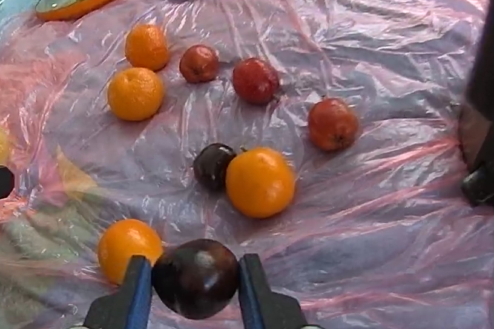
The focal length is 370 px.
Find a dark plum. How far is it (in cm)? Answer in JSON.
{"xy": [197, 277], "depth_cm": 10.9}
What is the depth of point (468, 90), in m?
0.11
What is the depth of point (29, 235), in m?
0.24
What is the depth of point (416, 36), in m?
0.25
